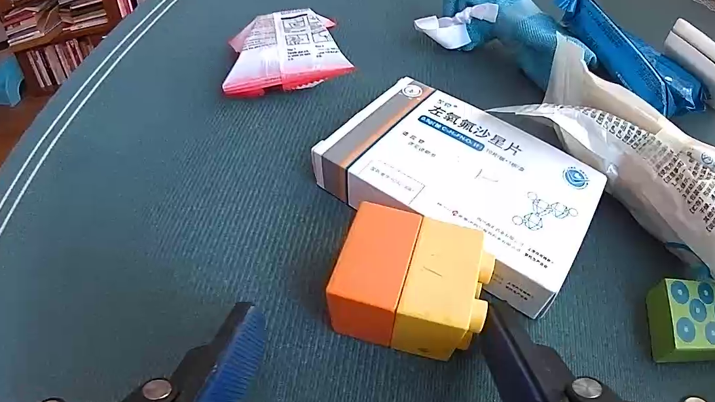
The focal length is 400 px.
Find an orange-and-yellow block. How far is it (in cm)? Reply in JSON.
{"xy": [410, 274], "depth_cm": 10.4}
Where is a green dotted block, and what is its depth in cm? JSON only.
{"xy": [697, 321], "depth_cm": 10.7}
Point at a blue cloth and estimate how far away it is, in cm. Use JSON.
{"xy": [522, 26], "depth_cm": 19.4}
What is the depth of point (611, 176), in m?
0.14
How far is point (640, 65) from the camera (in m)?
0.17
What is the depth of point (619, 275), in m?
0.14
